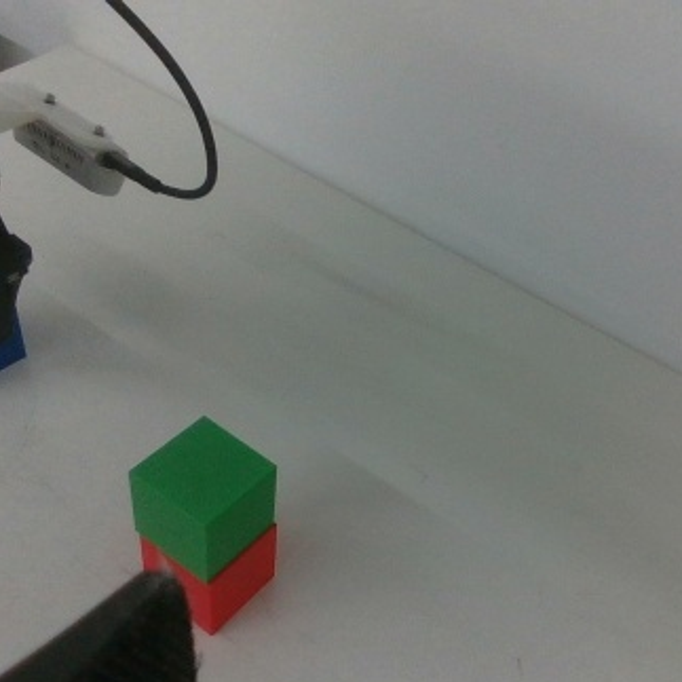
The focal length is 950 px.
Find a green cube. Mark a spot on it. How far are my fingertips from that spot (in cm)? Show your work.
Where the fingertips would meet: at (479, 642), depth ~ 11.9 cm
Green cube: at (203, 484), depth ~ 46.2 cm
Forward = object depth - fingertip depth = 46.2 - 11.9 = 34.3 cm
Right of the fingertips ~ -11.2 cm
Down from the fingertips ~ 1.6 cm
Distance = sqrt(forward**2 + right**2 + down**2) = sqrt(34.3**2 + (-11.2)**2 + 1.6**2) = 36.1 cm
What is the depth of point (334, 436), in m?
0.63
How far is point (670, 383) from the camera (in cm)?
72.3
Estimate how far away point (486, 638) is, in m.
0.54
